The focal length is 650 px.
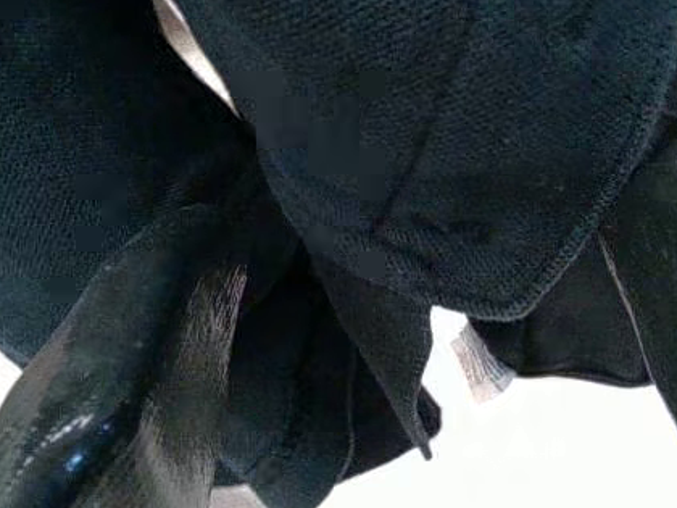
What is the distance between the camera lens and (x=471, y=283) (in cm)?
9.2

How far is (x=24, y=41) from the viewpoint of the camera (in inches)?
3.62

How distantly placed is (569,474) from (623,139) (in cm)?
64.5

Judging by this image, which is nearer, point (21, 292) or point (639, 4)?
point (639, 4)

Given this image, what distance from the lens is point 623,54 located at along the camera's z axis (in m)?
0.067

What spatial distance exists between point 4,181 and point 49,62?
1.9cm

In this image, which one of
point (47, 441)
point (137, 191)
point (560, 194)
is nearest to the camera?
point (47, 441)

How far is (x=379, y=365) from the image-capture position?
4.95 inches

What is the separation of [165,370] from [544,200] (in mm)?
50

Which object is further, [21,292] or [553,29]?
[21,292]

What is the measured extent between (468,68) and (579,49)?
0.012 m

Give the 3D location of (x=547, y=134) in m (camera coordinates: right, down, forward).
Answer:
(0.024, -0.014, 0.073)

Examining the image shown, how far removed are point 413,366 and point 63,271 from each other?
2.62 inches

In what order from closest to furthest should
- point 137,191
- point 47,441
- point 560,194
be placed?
point 47,441, point 560,194, point 137,191

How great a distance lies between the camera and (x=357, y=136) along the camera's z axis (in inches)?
3.01

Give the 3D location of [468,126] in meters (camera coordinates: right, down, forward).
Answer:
(0.014, -0.014, 0.071)

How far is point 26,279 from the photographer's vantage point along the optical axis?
107 mm

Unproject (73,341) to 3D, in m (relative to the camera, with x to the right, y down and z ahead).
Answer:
(-0.026, 0.008, 0.065)

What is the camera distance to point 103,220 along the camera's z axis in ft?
0.339

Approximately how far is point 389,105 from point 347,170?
15 mm

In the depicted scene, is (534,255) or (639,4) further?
(534,255)

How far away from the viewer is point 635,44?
0.066 metres

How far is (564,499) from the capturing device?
63.4 centimetres
